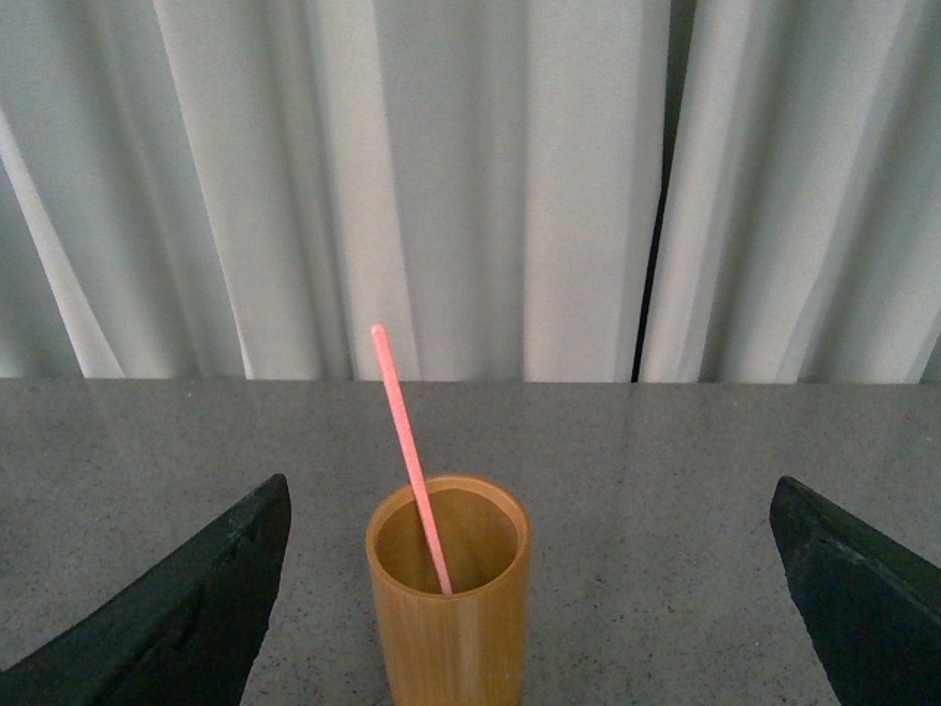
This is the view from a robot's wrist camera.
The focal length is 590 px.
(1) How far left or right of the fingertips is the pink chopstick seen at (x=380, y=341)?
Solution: Left: 5.6 cm
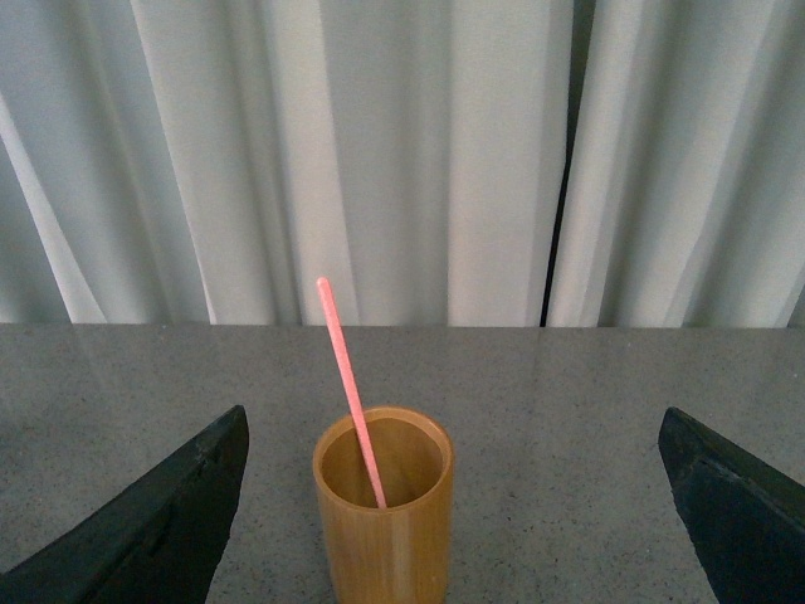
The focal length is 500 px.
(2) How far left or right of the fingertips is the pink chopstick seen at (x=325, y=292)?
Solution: Left: 5.6 cm
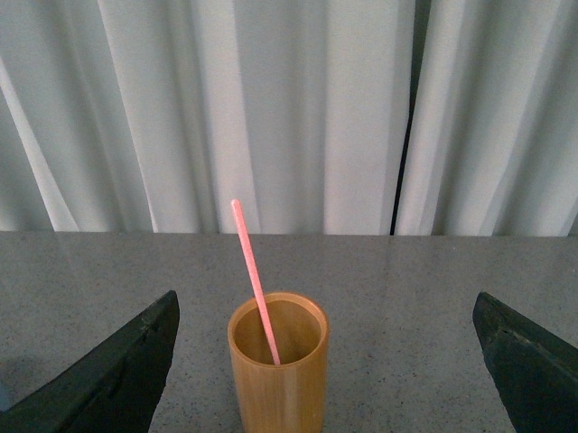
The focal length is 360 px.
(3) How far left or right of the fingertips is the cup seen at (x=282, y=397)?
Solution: Left: 1.4 cm
